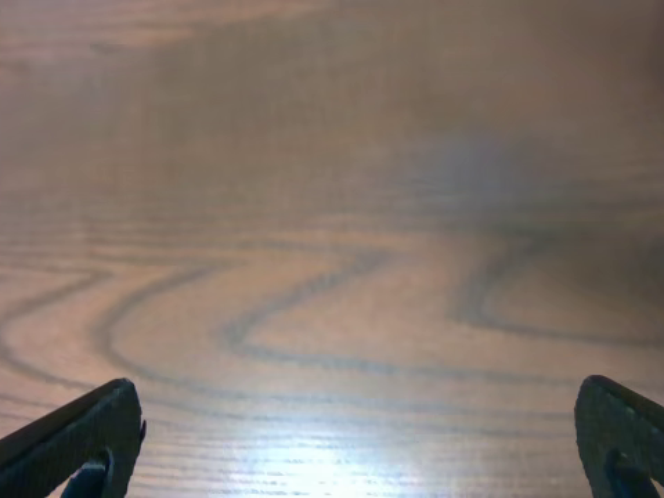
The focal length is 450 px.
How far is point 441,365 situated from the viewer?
9.27 inches

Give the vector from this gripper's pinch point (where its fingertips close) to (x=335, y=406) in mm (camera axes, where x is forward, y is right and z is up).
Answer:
(153, -2, -52)

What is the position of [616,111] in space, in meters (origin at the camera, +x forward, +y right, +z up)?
(0.237, 0.156, 0.075)

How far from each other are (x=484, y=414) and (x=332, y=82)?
219mm

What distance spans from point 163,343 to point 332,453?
0.126 metres

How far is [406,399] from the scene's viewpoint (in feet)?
0.779

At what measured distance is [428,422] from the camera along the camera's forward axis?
0.760 ft

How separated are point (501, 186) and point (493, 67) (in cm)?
7.5

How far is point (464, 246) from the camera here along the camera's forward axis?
245mm

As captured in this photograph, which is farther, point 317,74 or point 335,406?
point 317,74

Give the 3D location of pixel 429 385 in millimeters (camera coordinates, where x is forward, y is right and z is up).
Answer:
(235, 52, -72)

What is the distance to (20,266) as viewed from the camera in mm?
336

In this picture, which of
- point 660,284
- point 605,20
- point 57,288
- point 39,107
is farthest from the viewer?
point 39,107

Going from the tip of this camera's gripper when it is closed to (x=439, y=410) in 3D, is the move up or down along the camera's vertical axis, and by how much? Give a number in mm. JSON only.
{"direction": "down", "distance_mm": 49}

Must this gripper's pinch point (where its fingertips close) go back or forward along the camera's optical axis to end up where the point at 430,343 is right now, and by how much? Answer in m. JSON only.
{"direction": "forward", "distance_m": 0.145}

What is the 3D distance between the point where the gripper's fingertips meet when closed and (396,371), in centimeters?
15.4

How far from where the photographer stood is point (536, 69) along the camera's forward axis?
0.255 m

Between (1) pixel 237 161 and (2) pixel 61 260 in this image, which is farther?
(2) pixel 61 260

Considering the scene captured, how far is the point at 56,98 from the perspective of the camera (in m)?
0.364

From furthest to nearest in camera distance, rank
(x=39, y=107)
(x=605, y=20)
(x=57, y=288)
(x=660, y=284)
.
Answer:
(x=39, y=107), (x=57, y=288), (x=605, y=20), (x=660, y=284)

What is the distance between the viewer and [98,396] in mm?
87

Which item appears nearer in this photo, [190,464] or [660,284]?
[660,284]

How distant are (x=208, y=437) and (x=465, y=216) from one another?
0.196m

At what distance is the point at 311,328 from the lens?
0.261 meters

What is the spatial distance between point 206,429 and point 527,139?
250mm

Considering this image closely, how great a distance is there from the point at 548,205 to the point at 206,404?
8.90 inches

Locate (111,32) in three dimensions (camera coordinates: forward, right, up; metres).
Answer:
(0.362, -0.175, 0.173)
